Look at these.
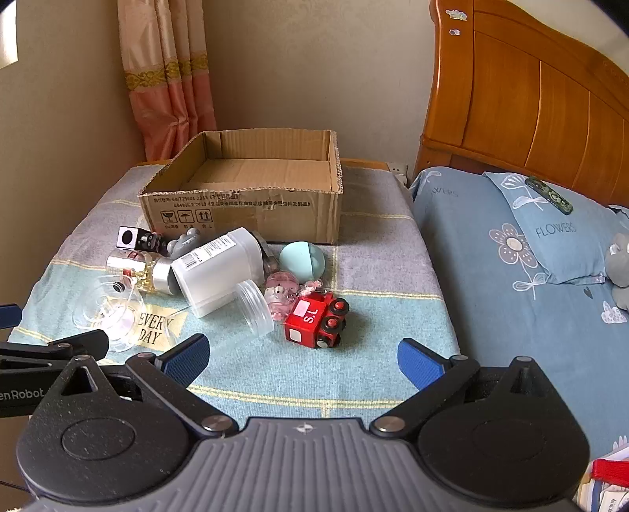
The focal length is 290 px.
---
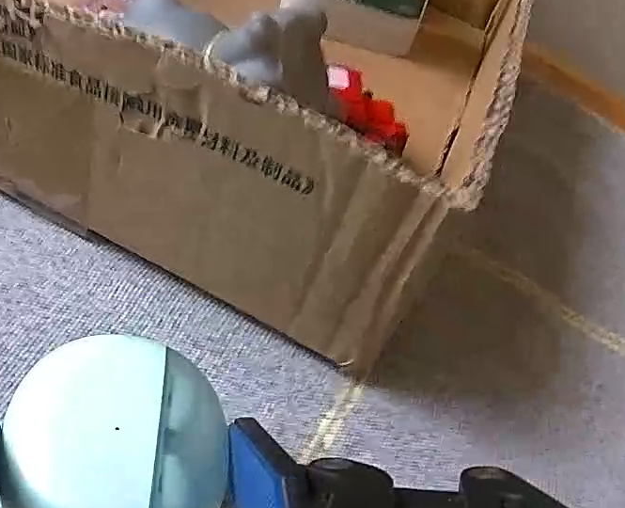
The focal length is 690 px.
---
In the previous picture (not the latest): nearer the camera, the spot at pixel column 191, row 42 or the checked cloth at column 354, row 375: the checked cloth at column 354, row 375
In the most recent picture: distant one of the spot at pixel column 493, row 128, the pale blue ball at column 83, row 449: the spot at pixel column 493, row 128
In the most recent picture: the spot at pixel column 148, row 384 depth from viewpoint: 123 millimeters
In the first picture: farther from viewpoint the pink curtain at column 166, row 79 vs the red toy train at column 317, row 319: the pink curtain
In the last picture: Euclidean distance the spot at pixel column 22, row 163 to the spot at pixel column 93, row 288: 45 millimeters
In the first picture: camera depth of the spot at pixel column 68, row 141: 496 millimeters
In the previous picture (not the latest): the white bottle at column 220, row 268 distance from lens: 265 millimeters
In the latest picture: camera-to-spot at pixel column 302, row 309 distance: 199 millimeters
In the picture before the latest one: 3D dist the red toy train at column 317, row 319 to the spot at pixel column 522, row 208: 676 millimeters
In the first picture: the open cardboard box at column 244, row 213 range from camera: 336 millimeters
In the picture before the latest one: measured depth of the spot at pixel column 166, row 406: 62 millimeters
